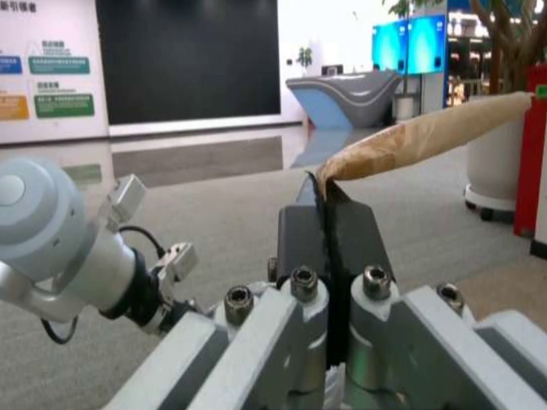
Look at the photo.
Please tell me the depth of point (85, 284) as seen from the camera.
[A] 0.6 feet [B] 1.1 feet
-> [B] 1.1 feet
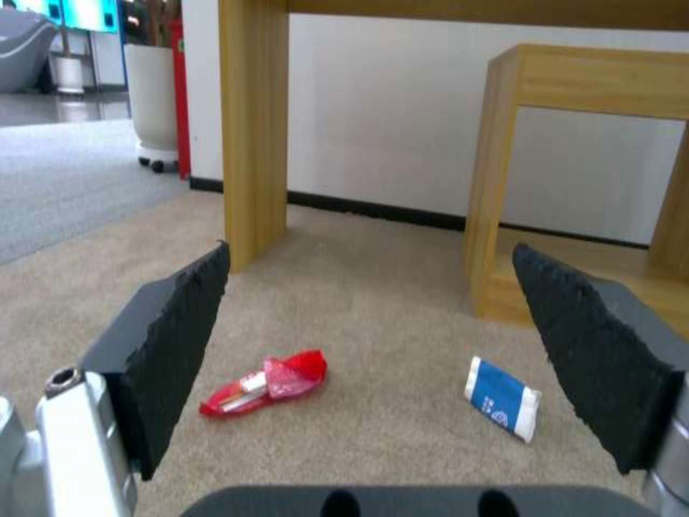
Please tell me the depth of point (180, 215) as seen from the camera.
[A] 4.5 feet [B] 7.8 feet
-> [A] 4.5 feet
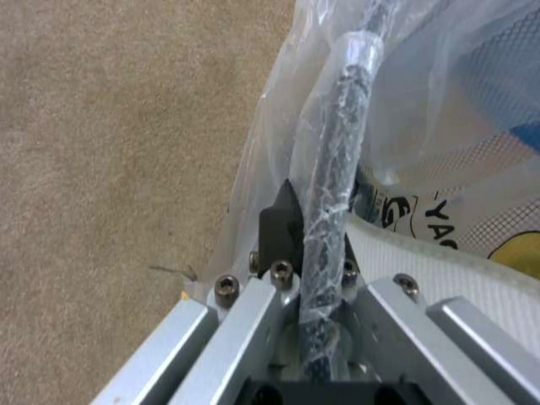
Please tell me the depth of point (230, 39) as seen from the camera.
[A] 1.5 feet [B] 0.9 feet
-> [A] 1.5 feet
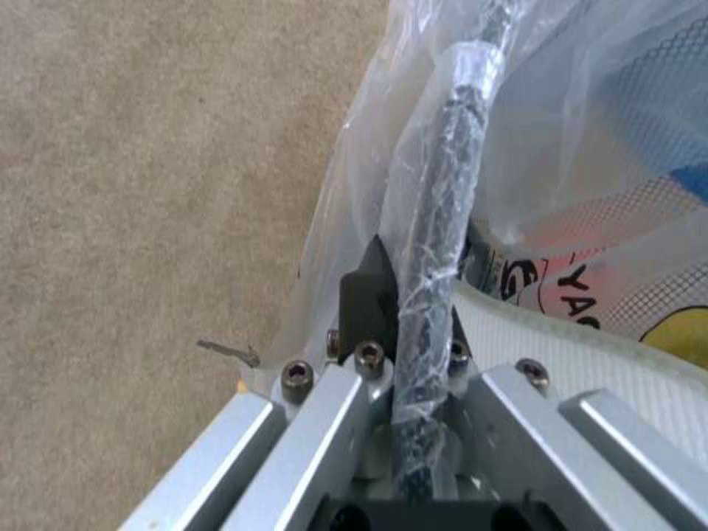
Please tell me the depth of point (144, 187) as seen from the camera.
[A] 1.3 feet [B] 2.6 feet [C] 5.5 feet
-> [A] 1.3 feet
